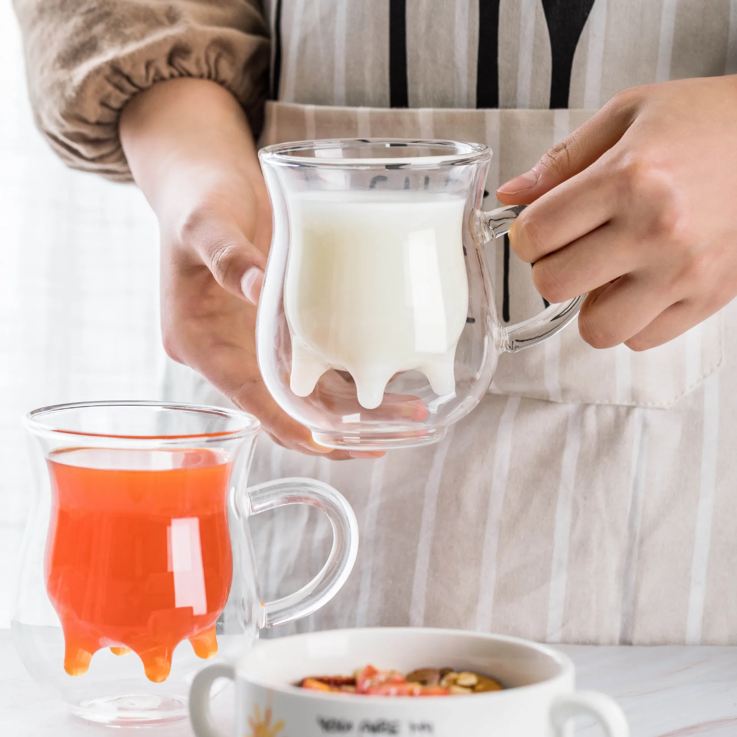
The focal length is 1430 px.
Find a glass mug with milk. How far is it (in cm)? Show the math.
Pixel: (382, 290)
Edges: (376, 139), (389, 449)
Span in the image = sqrt((389 - 376)^2 + (449 - 139)^2) = 310 px
True span ≈ 10.7 cm
Distance = focal length * true span / span in the image = 1430 * 10.7 / 310 = 49.4 cm
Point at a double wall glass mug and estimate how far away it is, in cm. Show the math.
Pixel: (150, 555)
Edges: (73, 711), (221, 410)
Span in the image = sqrt((221 - 73)^2 + (711 - 410)^2) = 335 px
True span ≈ 11.5 cm
Distance = focal length * true span / span in the image = 1430 * 11.5 / 335 = 49.1 cm
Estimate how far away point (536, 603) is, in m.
0.713
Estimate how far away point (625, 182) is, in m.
0.495
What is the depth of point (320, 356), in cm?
49.5
